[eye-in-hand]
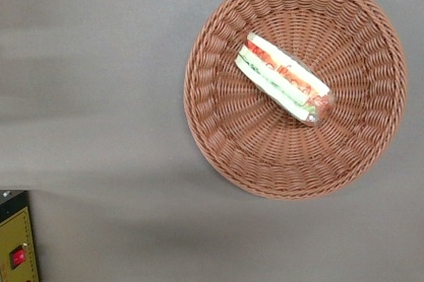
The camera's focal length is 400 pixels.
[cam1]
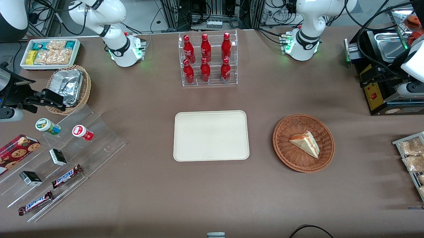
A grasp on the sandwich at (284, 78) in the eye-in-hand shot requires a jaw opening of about 0.052 m.
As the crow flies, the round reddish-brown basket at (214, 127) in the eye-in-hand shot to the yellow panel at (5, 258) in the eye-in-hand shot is 0.340 m.
